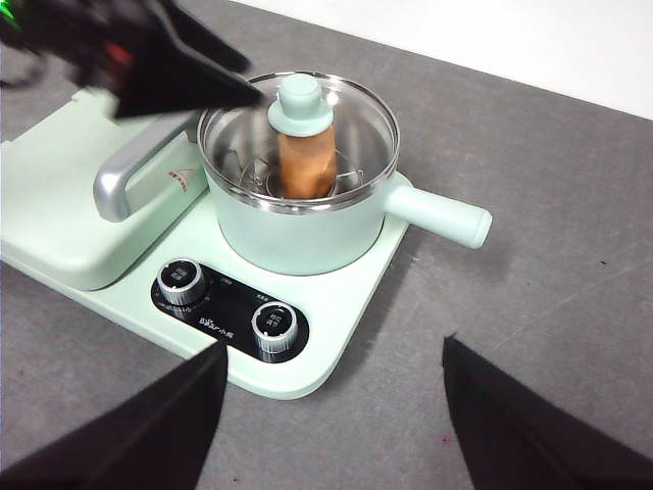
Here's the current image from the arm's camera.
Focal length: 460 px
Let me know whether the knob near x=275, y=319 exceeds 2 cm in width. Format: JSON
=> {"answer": true}
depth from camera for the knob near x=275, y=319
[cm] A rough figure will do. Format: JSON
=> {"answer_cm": 34}
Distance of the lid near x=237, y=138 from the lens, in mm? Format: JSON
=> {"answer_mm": 389}
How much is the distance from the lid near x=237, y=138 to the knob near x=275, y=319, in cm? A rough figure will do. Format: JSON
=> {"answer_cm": 16}
